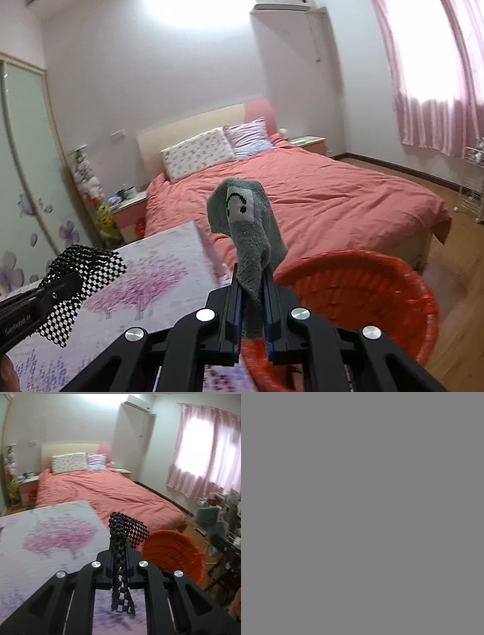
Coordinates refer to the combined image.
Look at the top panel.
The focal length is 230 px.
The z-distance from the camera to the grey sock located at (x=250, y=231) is eleven centimetres.
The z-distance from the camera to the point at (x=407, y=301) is twenty-five centimetres.
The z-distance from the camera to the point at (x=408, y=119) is one hundred eighty-nine centimetres.
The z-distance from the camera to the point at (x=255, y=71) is two hundred forty-four centimetres.
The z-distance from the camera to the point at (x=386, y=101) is two hundred fifteen centimetres.
